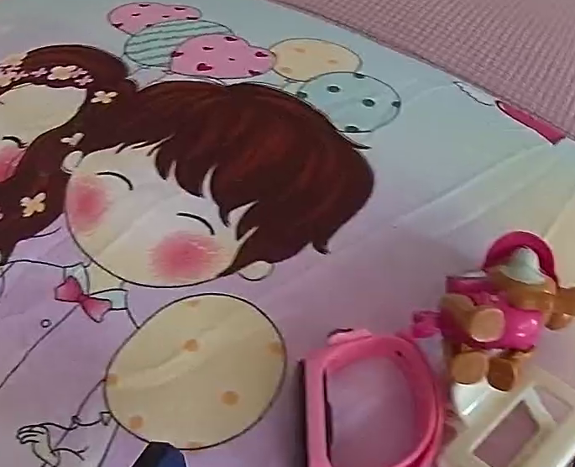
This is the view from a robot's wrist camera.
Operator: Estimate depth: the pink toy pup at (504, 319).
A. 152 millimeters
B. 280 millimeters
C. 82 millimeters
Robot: A.
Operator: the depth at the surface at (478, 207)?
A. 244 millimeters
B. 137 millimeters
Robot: A.
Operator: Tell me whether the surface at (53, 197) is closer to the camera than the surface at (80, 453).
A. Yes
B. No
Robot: B.
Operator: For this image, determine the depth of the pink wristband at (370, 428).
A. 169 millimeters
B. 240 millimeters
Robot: A.
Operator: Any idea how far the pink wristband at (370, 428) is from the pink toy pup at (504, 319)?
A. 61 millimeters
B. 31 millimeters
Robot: A.
